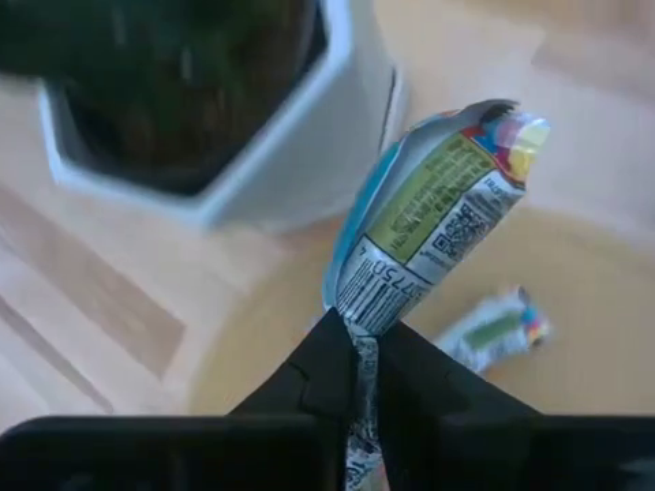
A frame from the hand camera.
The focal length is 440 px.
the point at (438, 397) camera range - 6.3 cm.
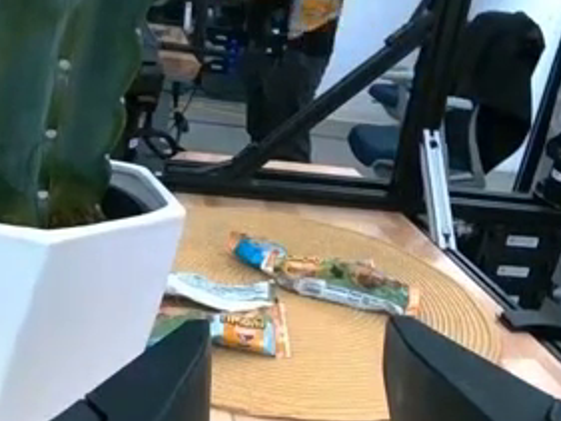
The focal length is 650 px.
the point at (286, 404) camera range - 41.8 cm.
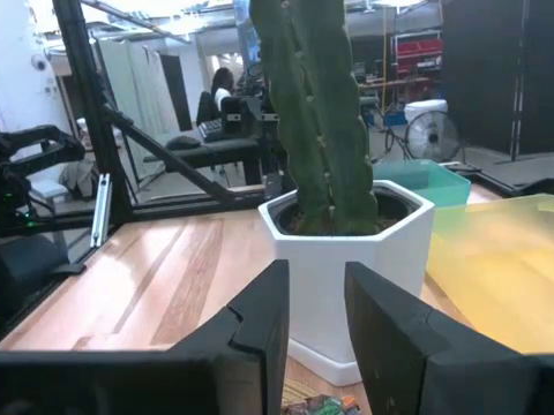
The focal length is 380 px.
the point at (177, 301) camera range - 46.1 cm.
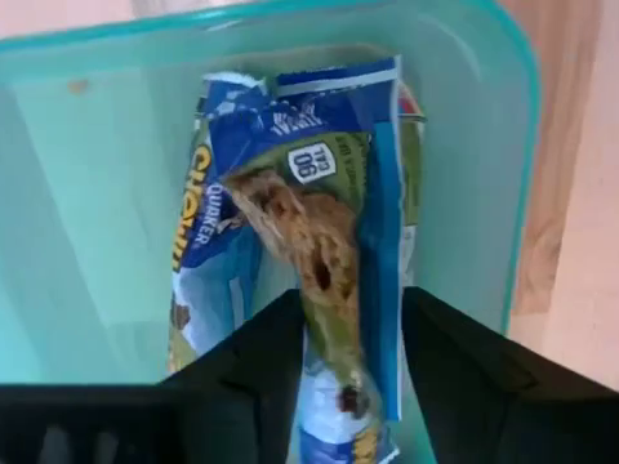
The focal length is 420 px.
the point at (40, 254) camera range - 16.4 cm.
